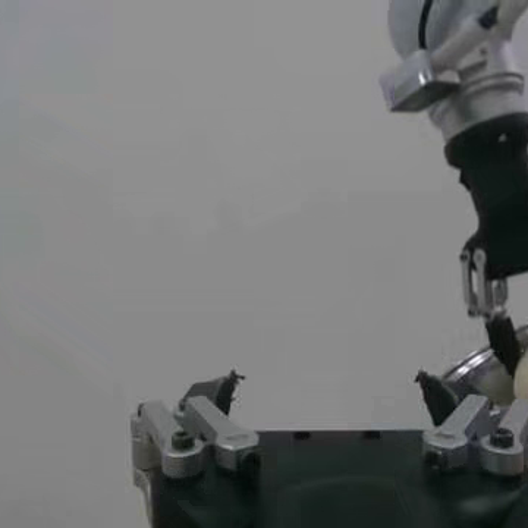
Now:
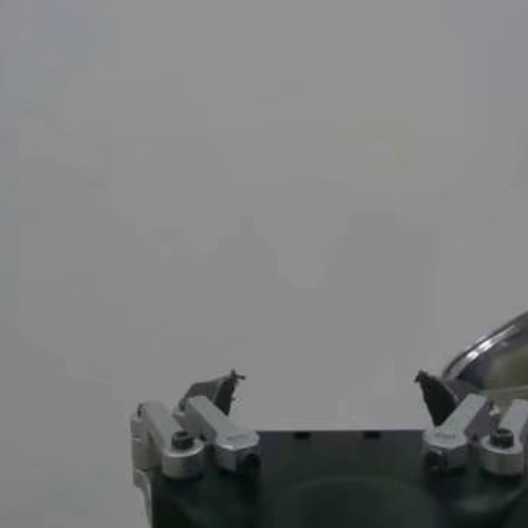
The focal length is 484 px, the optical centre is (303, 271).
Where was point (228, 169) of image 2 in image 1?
[224, 178]
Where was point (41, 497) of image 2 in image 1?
[25, 506]
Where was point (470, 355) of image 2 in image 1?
[460, 371]
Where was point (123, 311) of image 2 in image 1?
[115, 318]
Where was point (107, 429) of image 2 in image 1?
[94, 437]
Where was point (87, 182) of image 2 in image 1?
[82, 188]
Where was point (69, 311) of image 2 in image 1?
[60, 317]
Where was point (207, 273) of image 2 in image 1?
[200, 282]
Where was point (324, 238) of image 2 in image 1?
[319, 250]
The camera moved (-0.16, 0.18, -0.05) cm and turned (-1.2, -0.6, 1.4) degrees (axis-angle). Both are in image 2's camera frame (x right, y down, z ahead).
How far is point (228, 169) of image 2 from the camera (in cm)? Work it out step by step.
Match in image 1: (224, 178)
Lens distortion: small
With the camera's turn undone = (224, 178) rotated by (1.2, 0.6, -1.4) degrees = (226, 170)
Parallax in x = 226 - 228 = -2 px, too small to triangulate
Depth by eye ≈ 68.5 cm
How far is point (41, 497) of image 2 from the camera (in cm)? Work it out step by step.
Match in image 1: (25, 506)
Lens distortion: small
With the camera's turn undone = (25, 506) rotated by (1.2, 0.6, -1.4) degrees = (40, 499)
Parallax in y = 499 - 497 = 2 px, too small to triangulate
Depth by eye ≈ 62.0 cm
